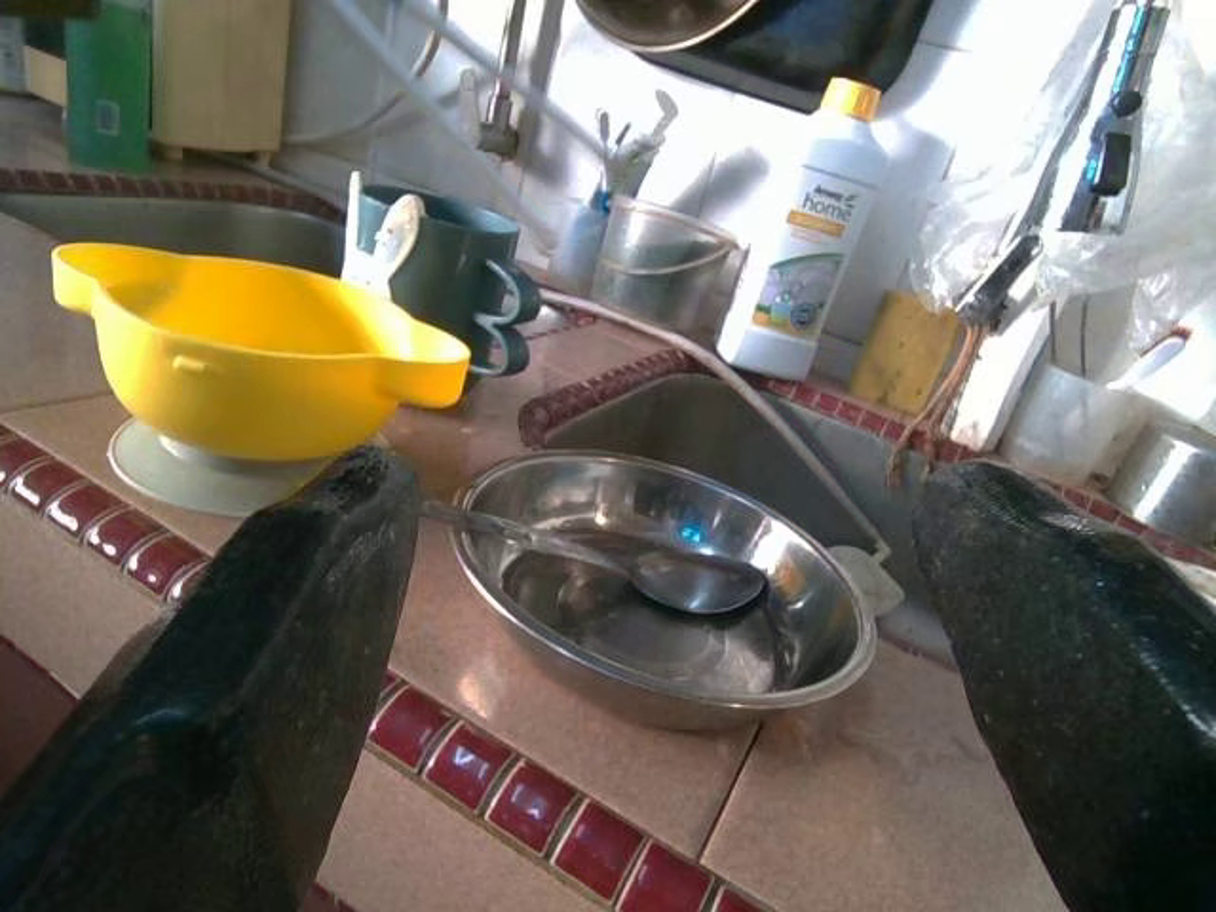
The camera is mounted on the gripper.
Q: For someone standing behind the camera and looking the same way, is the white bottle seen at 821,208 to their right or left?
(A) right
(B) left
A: A
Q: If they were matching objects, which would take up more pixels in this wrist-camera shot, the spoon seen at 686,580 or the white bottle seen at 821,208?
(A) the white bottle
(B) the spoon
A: B
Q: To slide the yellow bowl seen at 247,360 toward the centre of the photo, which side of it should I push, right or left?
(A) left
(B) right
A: A
